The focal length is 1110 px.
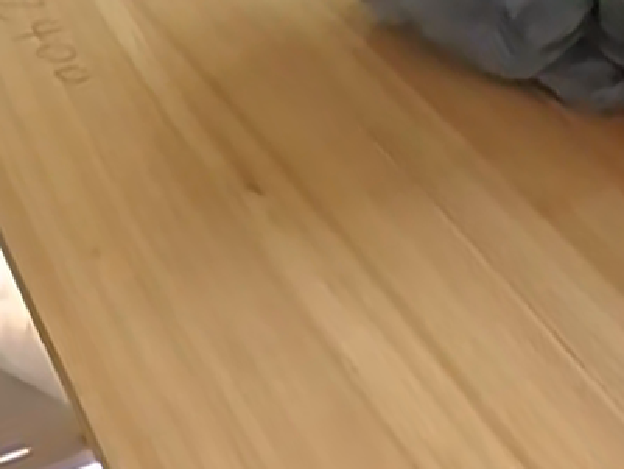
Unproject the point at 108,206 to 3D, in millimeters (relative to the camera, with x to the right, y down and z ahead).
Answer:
(-126, -17, 688)

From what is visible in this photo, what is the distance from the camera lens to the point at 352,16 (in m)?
0.848

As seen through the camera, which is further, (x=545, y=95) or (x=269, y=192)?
(x=545, y=95)

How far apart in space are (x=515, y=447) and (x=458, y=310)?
9.3cm

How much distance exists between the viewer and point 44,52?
2.650 ft

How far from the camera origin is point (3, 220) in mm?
694

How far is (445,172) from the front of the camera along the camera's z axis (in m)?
0.773

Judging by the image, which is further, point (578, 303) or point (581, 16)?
point (581, 16)

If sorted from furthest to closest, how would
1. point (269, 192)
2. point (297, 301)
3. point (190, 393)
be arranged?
point (269, 192)
point (297, 301)
point (190, 393)

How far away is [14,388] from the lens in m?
1.189

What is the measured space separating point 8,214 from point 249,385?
0.696ft

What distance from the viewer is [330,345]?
0.612 meters

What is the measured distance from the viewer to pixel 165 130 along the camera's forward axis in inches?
29.08

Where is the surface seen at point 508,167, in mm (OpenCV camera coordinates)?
(141, -48, 800)

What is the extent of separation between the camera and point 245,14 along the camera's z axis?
83.8cm

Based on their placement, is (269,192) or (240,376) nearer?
(240,376)

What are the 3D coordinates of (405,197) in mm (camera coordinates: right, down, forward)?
(62, -25, 736)

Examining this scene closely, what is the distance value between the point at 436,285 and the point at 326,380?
10.5 centimetres

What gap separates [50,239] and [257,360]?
166mm

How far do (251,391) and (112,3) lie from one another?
1.217 feet

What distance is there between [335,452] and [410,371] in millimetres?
68

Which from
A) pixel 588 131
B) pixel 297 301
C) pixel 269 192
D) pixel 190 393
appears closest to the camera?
pixel 190 393

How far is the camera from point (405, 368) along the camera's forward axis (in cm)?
61.3
